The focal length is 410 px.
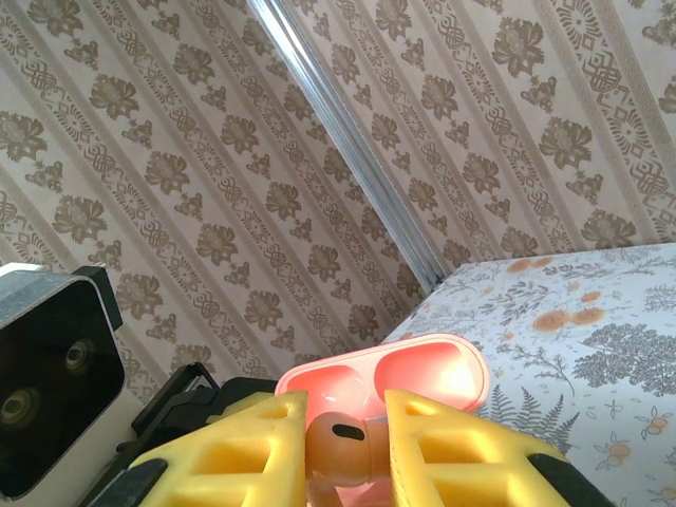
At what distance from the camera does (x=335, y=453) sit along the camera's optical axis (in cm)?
7.9

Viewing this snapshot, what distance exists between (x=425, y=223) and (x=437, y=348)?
726 millimetres

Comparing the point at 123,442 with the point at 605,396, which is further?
the point at 605,396

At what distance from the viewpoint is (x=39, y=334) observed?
9.9 cm

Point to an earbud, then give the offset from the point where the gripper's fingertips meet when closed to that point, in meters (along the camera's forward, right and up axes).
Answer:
(336, 442), offset (-0.014, -0.002, -0.001)

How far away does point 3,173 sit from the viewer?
0.55 meters

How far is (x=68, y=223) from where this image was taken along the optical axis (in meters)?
0.58

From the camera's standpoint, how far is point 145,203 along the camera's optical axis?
2.072ft

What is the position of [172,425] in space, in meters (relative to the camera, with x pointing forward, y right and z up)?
(0.135, -0.056, -0.057)

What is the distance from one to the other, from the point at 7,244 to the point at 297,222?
42.1 centimetres

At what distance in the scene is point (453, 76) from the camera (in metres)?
0.59

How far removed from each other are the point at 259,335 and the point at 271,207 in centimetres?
22.2

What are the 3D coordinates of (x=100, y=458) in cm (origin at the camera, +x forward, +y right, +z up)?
(13.2, -7.8, -6.6)

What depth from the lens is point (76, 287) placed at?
0.11m

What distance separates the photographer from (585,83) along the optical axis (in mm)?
469

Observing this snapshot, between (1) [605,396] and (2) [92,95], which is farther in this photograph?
(2) [92,95]

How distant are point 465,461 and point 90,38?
0.77 m

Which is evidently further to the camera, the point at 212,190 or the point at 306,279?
the point at 306,279
